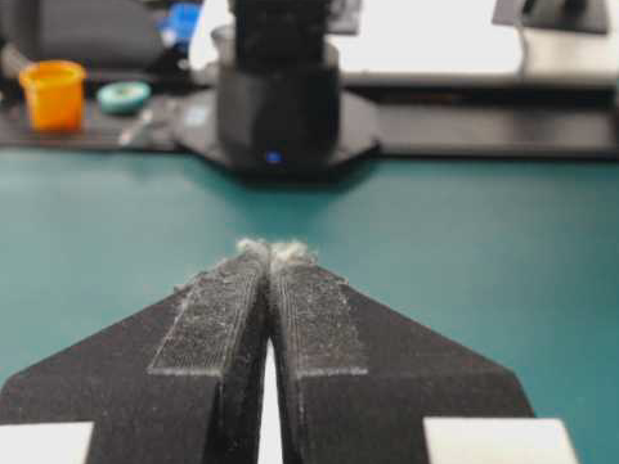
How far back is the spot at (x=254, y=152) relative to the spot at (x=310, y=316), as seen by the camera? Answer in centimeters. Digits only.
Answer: 65.6
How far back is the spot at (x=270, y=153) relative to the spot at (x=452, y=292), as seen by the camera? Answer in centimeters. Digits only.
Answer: 11.4
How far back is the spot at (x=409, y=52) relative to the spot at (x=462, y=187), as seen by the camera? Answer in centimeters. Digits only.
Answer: 21.2
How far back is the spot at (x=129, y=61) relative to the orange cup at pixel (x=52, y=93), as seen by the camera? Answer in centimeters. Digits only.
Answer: 50.6
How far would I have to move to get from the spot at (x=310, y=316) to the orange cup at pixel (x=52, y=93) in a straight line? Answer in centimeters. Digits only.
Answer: 77.8
